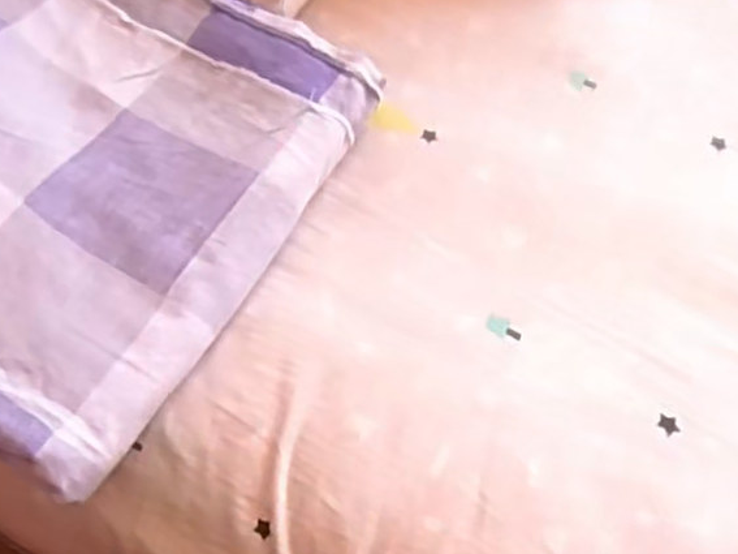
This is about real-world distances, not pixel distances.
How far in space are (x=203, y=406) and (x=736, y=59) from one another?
16.77 inches

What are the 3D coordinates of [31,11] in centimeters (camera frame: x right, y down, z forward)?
(-22.4, -17.6, 58.0)

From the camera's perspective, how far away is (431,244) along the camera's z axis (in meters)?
0.564

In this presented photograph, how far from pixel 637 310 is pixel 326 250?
18.2cm

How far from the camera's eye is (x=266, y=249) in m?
0.538

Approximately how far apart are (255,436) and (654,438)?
8.24 inches

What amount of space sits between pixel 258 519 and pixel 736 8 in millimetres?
478

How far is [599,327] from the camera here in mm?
546

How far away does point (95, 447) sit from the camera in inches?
18.28

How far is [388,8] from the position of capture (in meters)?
0.669

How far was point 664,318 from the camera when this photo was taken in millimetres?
553

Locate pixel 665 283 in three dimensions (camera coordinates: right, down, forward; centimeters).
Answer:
(17.0, 0.2, 56.6)

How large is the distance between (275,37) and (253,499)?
0.287m

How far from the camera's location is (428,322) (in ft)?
1.760

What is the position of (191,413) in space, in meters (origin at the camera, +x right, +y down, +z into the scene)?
(-0.098, 0.073, 0.502)

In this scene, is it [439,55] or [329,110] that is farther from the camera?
[439,55]

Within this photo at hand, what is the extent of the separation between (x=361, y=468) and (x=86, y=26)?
33.4cm

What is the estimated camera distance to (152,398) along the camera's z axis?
48.6 cm

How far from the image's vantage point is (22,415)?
45.9cm
